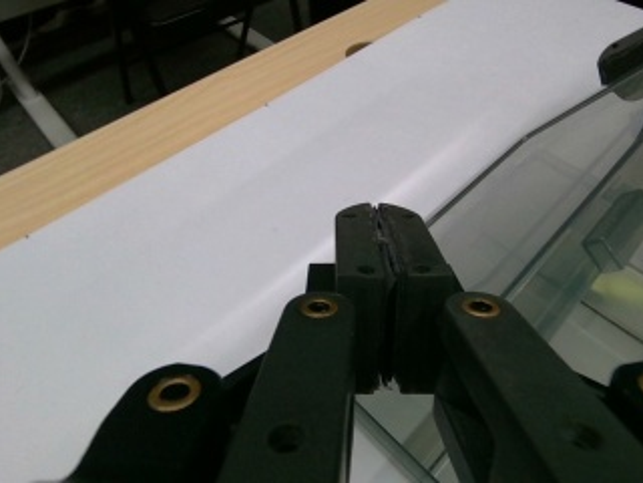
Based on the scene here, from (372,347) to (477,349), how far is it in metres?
0.025

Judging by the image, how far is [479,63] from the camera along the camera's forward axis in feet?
1.305

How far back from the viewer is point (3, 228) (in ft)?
1.082

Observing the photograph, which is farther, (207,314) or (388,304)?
(207,314)

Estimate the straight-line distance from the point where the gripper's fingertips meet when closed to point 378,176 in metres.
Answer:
0.213

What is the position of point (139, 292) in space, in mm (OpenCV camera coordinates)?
(-108, 31, 267)

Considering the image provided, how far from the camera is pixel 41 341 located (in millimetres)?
251

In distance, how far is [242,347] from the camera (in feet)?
0.798

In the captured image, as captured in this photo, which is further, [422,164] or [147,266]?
[422,164]

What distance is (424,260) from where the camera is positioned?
0.087 m

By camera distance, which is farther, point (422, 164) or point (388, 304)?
point (422, 164)

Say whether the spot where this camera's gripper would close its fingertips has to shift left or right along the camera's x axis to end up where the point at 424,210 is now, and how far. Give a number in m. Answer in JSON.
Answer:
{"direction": "right", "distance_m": 0.055}

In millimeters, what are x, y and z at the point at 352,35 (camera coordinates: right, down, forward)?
(35, -227, 479)

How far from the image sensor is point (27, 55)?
1.636 meters

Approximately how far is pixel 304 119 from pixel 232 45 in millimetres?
1448

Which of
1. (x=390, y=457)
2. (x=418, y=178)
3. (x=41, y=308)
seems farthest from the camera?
(x=418, y=178)

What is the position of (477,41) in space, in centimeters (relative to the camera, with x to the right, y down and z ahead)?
(15.4, -19.8, 42.1)

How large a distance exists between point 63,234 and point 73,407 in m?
0.121

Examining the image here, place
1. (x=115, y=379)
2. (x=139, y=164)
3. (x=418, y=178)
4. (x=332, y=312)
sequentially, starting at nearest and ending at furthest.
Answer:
(x=332, y=312) → (x=115, y=379) → (x=418, y=178) → (x=139, y=164)

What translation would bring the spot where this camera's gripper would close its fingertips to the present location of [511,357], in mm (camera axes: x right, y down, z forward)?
(11, 15, -50)

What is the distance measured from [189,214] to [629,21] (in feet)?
1.606

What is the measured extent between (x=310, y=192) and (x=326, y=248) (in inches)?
2.00

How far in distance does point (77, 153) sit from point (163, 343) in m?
0.217

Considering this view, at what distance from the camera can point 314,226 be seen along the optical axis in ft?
0.956

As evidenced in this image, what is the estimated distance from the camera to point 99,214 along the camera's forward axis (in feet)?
1.003

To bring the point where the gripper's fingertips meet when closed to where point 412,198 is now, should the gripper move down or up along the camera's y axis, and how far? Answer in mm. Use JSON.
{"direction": "up", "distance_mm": 32}

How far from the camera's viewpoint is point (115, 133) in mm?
389
